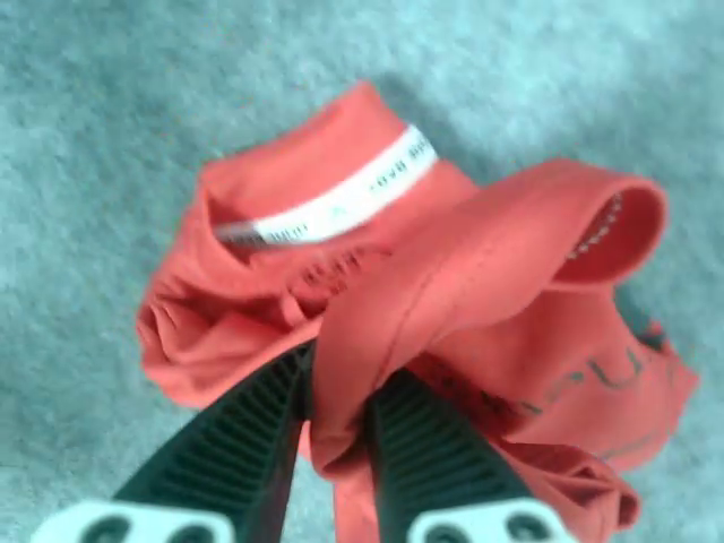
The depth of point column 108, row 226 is 16.7cm.
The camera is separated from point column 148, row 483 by 8.0cm.
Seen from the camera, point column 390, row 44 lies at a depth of 14.4cm.
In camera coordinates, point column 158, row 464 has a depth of 8.4cm.
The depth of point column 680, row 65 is 14.5cm.
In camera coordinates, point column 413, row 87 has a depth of 14.9cm.
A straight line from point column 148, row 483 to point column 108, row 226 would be 11.2cm long.
